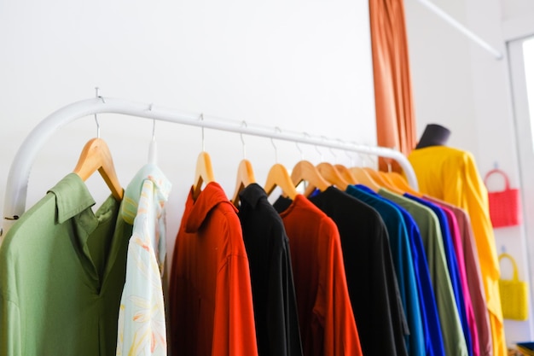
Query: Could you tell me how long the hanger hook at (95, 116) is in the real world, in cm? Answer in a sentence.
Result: A ruler laid along the hanger hook at (95, 116) would read about 10 cm.
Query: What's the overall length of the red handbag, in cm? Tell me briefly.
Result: The estimated length of the red handbag is 22 cm.
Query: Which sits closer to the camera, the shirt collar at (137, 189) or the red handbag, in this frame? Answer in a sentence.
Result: From the camera's viewpoint, the closer of the shirt collar at (137, 189) and the red handbag is the shirt collar.
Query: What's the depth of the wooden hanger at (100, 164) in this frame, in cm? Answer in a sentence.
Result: From the viewpoint of this photo, the wooden hanger at (100, 164) is 122 cm away.
